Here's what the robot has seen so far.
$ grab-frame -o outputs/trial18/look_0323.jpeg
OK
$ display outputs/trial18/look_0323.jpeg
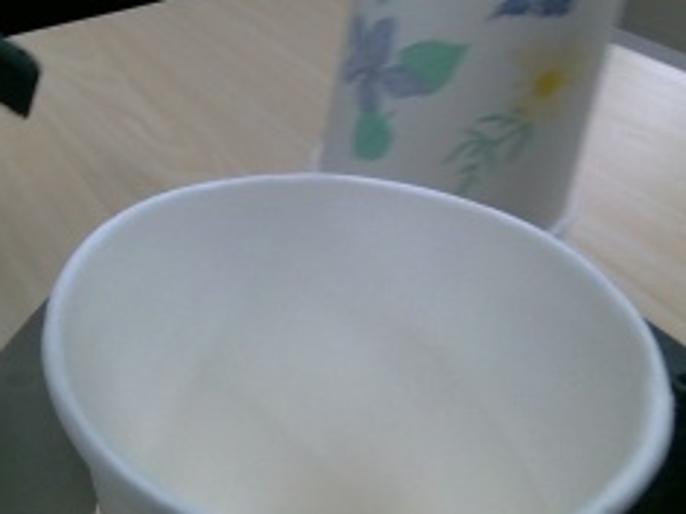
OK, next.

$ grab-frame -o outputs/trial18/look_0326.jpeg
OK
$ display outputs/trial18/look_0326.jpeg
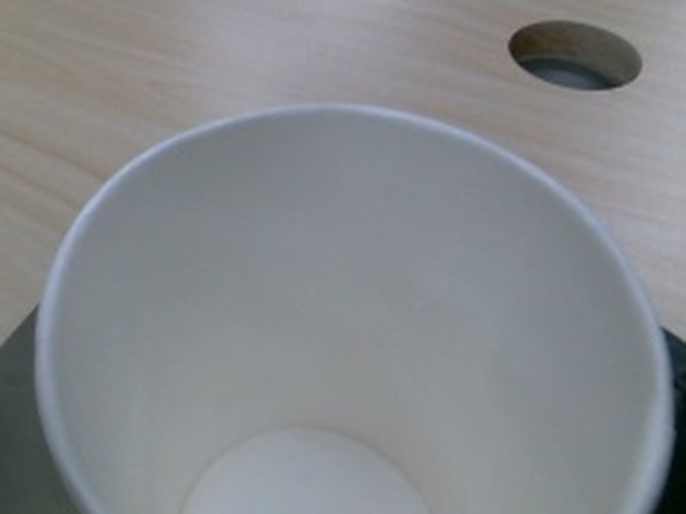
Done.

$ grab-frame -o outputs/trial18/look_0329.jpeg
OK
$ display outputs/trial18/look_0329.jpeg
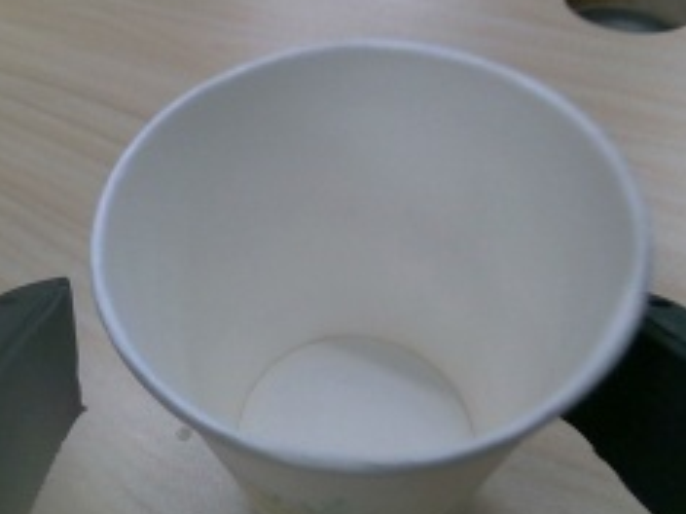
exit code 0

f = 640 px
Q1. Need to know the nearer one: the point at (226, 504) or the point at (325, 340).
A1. The point at (226, 504)

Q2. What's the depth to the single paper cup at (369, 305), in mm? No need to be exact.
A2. 151mm

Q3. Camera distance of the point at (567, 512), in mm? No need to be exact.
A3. 138mm

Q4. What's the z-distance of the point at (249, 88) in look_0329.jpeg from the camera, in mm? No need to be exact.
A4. 110mm

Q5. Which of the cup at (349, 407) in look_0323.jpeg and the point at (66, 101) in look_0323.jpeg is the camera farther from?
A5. The point at (66, 101) in look_0323.jpeg

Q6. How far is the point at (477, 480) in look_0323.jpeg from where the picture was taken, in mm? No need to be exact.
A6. 92mm

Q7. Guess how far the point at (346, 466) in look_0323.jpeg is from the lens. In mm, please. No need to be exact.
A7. 105mm

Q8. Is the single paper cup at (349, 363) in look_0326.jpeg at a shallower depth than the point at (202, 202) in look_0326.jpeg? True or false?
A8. False

